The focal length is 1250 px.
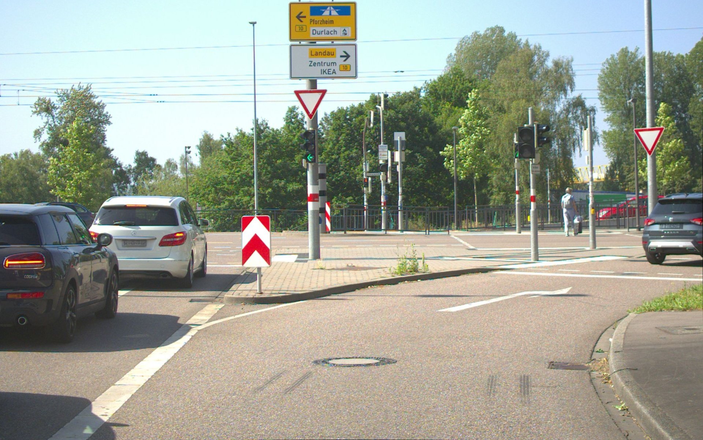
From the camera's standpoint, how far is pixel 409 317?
16.2 m

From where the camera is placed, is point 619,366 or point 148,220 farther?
point 148,220

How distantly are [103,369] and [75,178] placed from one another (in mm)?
63946

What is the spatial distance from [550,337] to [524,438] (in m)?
5.76

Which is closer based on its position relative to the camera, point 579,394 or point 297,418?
point 297,418

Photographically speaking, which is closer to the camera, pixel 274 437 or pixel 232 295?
pixel 274 437

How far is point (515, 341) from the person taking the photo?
13491 millimetres

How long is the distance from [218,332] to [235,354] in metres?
1.95

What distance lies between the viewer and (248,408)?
30.0ft

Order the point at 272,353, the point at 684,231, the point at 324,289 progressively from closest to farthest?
the point at 272,353 < the point at 324,289 < the point at 684,231

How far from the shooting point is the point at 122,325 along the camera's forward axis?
15.2 metres

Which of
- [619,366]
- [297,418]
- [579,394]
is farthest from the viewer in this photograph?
[619,366]

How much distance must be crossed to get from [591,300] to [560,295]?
2.92ft

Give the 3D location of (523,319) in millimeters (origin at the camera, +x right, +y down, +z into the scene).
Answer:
(2203, 1310, 15886)

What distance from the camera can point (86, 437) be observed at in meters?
7.97

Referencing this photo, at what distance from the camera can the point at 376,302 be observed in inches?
724

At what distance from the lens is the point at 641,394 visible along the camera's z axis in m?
9.26

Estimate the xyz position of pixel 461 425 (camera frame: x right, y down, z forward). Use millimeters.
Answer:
(749, 1391, 8363)

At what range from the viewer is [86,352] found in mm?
12646

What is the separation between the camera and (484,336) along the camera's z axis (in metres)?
13.9

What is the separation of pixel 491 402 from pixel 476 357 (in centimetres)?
258

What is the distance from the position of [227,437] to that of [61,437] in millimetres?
1084

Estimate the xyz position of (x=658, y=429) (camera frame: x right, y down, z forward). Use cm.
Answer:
(197, 136, 799)
